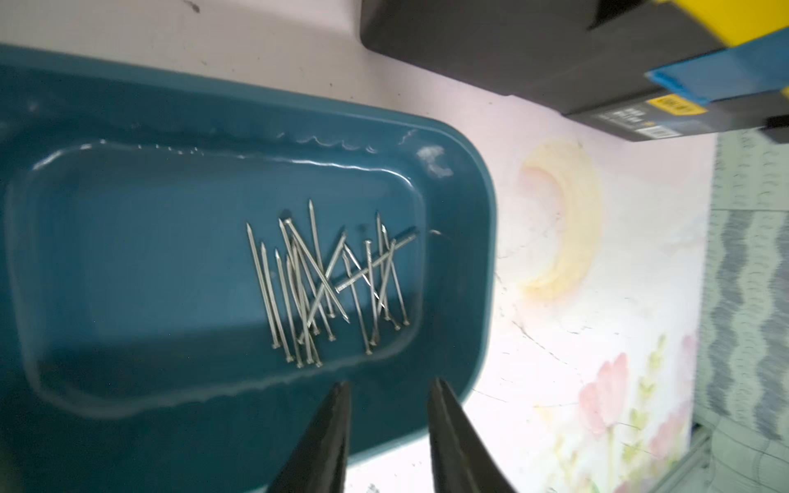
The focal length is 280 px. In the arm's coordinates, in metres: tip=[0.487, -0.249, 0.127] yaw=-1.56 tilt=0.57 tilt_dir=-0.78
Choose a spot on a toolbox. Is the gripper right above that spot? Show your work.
Toolbox: at (492, 52)
Where the gripper would land: (327, 308)
Offset right in the picture ≈ 0.090 m
Offset up in the picture ≈ 0.147 m
Picture right, in the arm's axes = (cos(yaw), sin(yaw)) = (cos(-1.56), sin(-1.56)) = (0.011, -1.000)
Picture up, in the arm's axes = (-sin(yaw), cos(yaw)) = (1.000, 0.011)
Move = offset right × picture right + offset up × picture up = 0.090 × (0.011, -1.000) + 0.147 × (1.000, 0.011) = (0.148, -0.088) m
New position = tip + move = (0.487, -0.249) + (0.148, -0.088) = (0.635, -0.337) m
Distance to move = √(0.148² + (-0.088)²) = 0.172 m
Lined up (within 0.02 m)? 0.172 ≥ 0.02, so no
